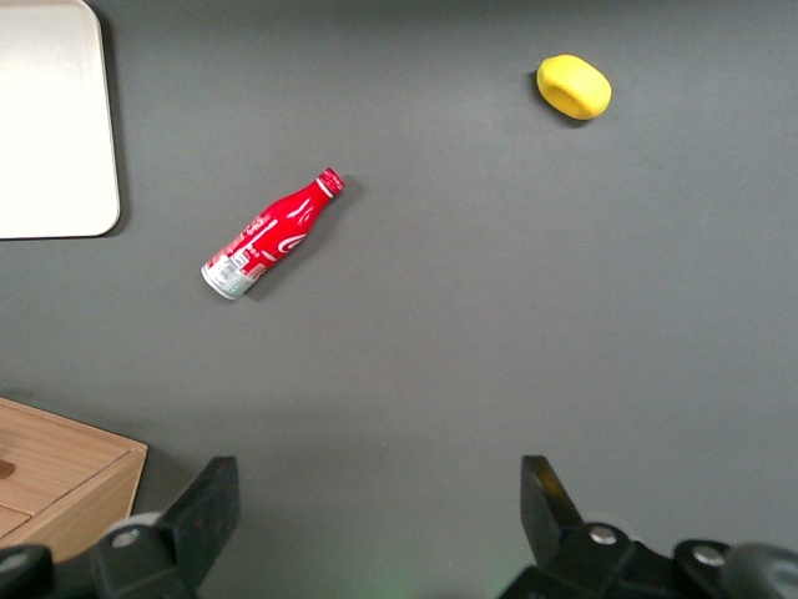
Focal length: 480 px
wondering how long the coke bottle at [272, 236] is
Report lengths in mm. Answer in JSON.

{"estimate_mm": 194}

Before I do anything, I need to know how wide the coke bottle at [272, 236] is. Report lengths in mm. Answer in JSON.

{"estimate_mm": 52}

Report the point-to-point distance between the coke bottle at [272, 236] and the beige tray at [50, 125]. Report lengths in mm. Answer in JSON.

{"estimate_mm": 307}

At what distance from the camera does the coke bottle at [272, 236] appear? Report lengths in mm. Answer in JSON.

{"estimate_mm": 525}

